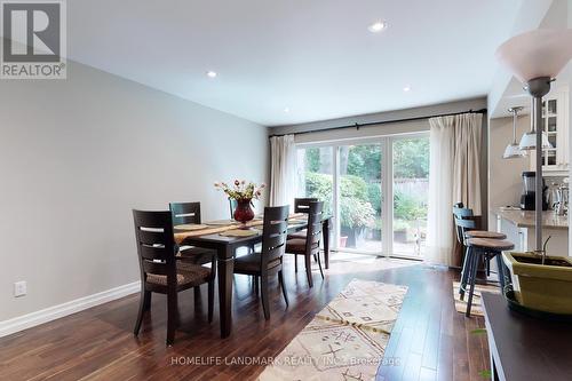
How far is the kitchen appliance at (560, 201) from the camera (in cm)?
269.3
